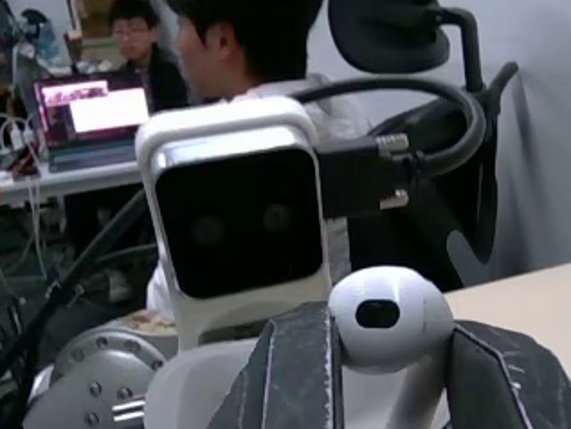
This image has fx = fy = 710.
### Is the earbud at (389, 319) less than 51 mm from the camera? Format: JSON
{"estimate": false}

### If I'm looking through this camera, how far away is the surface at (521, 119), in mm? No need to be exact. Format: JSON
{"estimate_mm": 1252}

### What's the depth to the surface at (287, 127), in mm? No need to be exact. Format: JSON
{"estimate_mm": 182}

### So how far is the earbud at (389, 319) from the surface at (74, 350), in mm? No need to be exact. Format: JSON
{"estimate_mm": 214}

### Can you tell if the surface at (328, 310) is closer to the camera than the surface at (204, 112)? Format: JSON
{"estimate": true}

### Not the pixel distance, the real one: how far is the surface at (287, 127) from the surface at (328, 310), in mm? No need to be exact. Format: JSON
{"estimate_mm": 96}

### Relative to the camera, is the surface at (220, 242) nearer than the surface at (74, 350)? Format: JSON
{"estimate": true}

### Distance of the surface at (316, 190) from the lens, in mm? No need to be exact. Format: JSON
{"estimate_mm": 178}

